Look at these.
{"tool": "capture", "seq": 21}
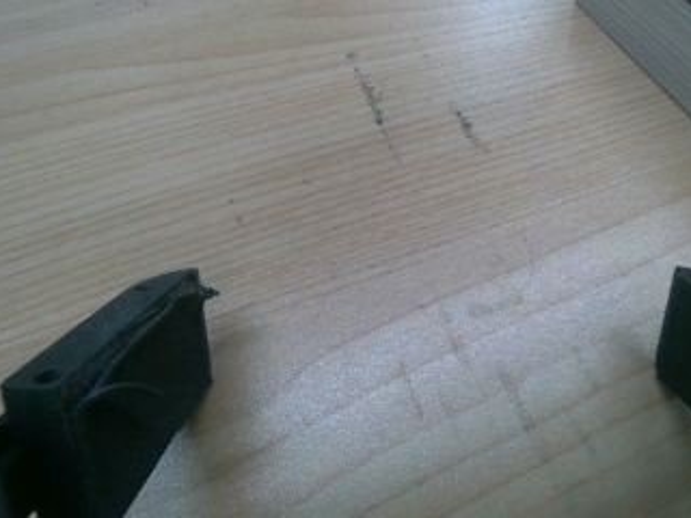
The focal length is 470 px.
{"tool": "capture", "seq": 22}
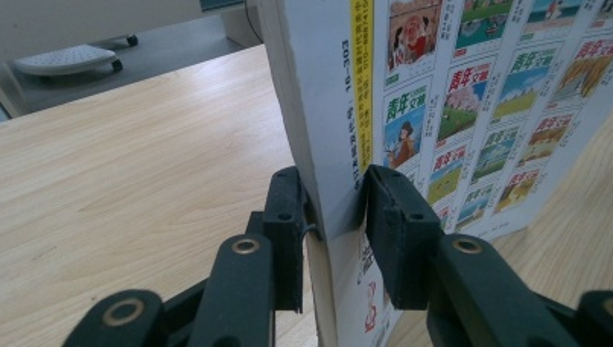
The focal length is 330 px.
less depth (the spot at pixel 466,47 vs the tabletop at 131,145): the spot at pixel 466,47
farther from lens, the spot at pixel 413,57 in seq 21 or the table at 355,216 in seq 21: the spot at pixel 413,57 in seq 21
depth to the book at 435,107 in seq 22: 115 millimeters
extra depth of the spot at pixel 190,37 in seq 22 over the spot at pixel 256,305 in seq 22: 1975 millimeters
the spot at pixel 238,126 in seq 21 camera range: 132 millimeters
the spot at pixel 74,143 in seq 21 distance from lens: 134 millimeters
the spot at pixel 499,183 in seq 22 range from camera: 192 millimeters
